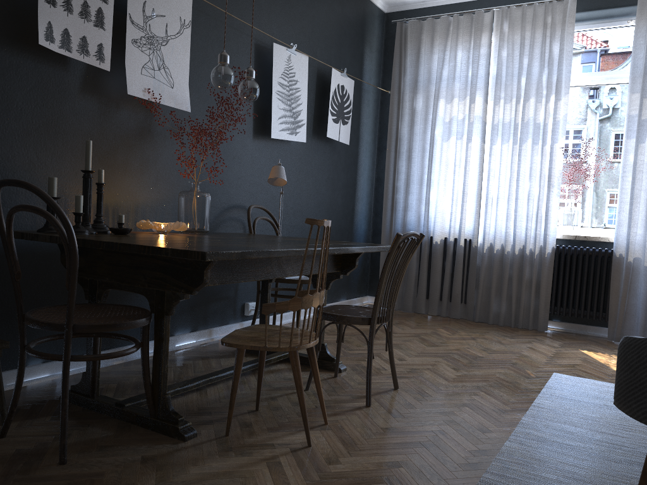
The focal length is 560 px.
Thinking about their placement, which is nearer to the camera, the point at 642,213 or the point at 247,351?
the point at 247,351

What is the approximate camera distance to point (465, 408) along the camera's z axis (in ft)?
8.63

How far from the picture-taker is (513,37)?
484 cm

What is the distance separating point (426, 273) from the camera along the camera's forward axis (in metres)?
5.30

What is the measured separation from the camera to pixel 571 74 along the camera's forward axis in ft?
16.3

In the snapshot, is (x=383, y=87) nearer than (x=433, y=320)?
No

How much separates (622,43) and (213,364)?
430 cm

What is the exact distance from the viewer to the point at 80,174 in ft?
9.14

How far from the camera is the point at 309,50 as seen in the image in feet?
14.7

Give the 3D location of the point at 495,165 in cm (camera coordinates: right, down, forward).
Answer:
(151, -76, 493)

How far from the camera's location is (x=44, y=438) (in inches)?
79.6

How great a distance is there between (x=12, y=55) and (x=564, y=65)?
4.06 meters

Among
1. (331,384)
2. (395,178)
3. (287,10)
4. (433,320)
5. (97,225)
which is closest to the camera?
(97,225)

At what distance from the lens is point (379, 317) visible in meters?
2.66

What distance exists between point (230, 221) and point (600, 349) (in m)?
2.88

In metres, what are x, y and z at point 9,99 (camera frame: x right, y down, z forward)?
(-1.37, -0.67, 2.45)

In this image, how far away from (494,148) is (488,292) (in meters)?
1.28

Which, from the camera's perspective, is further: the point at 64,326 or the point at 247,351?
the point at 247,351

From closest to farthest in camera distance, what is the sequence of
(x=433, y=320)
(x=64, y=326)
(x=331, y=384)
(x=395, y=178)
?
(x=64, y=326) < (x=331, y=384) < (x=433, y=320) < (x=395, y=178)

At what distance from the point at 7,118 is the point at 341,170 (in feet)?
10.1

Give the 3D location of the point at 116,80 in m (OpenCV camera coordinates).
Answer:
(-1.08, -0.89, 2.93)

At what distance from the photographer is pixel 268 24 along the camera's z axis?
13.1 feet

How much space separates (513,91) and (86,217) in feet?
12.5
